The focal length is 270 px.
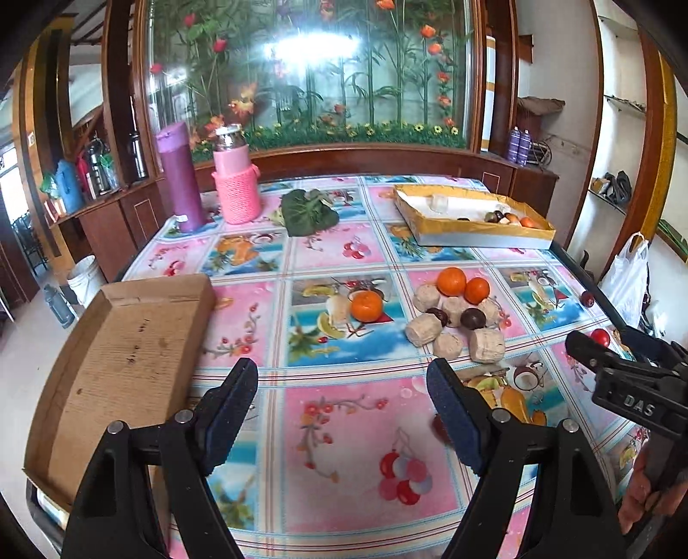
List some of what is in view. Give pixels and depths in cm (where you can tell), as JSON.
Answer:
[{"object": "yellow-rimmed white box", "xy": [473, 223], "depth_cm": 35.4}, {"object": "purple flask", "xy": [180, 176], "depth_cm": 39.4}, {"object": "cardboard tray", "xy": [115, 366]}, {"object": "dark red fruit", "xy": [438, 429]}, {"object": "pink knitted jar", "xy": [236, 184], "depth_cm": 41.4}, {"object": "dark round fruit", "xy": [473, 318], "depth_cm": 23.5}]

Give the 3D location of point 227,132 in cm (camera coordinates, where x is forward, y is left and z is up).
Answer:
(36.2, 19.6, 26.7)

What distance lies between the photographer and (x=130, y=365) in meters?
0.216

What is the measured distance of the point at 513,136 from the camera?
108.8cm

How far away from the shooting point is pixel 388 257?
36.5 centimetres

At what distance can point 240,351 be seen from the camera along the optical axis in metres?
0.248

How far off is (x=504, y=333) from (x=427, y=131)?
52.71 inches

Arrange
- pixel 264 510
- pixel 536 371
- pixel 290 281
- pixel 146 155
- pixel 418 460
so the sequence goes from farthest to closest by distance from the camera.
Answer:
pixel 146 155
pixel 290 281
pixel 536 371
pixel 418 460
pixel 264 510

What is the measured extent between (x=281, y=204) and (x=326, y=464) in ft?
1.216

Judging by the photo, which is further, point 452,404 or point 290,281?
point 290,281

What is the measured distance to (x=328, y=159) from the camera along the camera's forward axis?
3.909 feet

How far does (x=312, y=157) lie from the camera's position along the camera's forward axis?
3.844 feet

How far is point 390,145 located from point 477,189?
788 mm

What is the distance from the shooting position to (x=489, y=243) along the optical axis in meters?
0.383

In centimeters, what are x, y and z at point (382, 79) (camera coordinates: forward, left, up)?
(103.0, -20.2, 107.6)

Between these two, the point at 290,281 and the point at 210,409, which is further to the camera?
the point at 290,281

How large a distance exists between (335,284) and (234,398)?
0.246 metres

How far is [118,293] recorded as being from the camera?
0.921 feet
